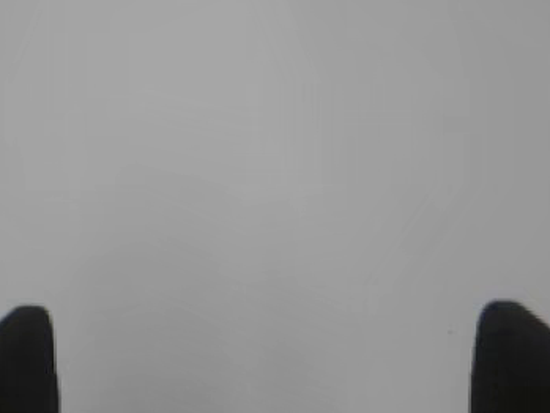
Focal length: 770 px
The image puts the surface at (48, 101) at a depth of 528 millimetres.
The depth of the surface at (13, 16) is 600 millimetres.
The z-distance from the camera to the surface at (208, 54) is 558 millimetres.
